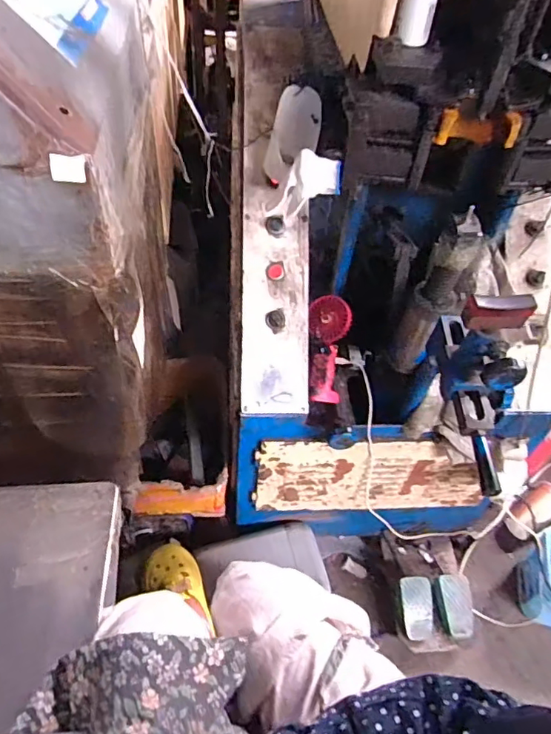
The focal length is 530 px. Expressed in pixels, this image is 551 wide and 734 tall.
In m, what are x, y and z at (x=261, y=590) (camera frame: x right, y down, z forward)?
(-0.016, 0.280, 0.666)

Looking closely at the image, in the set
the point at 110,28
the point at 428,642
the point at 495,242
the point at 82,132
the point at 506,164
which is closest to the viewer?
the point at 82,132

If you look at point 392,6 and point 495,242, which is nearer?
point 392,6

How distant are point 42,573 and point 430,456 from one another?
78.1 cm

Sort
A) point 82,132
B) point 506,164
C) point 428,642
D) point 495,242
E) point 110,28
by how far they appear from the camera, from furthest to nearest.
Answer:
point 428,642
point 495,242
point 506,164
point 110,28
point 82,132

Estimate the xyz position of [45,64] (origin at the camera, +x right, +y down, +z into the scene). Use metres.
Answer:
(-0.225, -0.297, 0.512)

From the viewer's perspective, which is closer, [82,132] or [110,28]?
[82,132]

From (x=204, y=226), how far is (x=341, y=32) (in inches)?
45.44

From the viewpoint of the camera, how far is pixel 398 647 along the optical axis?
52.86 inches

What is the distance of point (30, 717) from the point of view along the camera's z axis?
0.554m

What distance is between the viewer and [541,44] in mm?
750

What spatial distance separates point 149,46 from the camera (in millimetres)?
911

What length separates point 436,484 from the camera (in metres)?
1.250

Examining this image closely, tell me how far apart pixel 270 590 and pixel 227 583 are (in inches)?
2.23

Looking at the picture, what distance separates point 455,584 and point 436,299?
841 millimetres

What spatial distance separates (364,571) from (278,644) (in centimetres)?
91.6

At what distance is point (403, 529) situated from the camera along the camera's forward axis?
1.438 m

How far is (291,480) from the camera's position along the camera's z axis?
1.170m

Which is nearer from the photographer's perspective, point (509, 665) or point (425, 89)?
point (425, 89)

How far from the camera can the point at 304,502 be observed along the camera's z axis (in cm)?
127.0

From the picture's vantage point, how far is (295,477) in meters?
1.163

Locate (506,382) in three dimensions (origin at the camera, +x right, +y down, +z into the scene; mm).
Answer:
(316, 21, 712)

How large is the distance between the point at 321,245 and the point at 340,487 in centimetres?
56.4
